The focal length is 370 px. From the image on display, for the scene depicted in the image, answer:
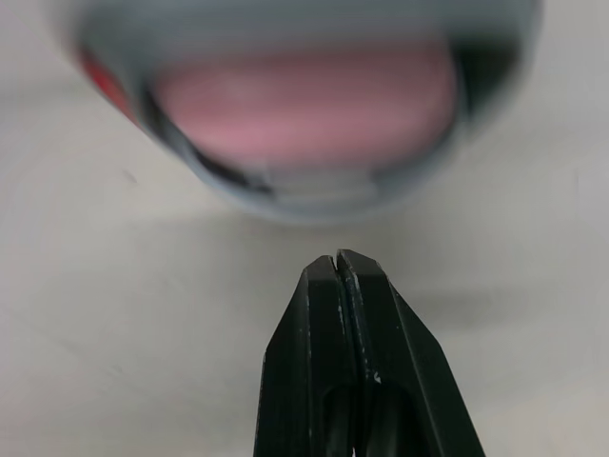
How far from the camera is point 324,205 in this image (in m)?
0.116

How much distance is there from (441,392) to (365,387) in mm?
12

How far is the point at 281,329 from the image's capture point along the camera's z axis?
0.224ft

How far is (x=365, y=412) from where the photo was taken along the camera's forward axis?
5.8 cm

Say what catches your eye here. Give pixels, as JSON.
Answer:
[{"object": "soap", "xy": [305, 105]}]

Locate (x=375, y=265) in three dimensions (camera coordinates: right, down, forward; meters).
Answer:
(0.015, 0.008, 0.079)

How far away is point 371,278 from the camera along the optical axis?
7.3 centimetres

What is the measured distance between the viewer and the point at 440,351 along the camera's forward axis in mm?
64

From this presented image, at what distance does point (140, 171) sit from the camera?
0.119 metres

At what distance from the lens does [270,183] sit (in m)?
0.113

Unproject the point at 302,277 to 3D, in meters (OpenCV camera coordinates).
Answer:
(-0.001, 0.010, 0.077)

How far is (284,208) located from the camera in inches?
4.63
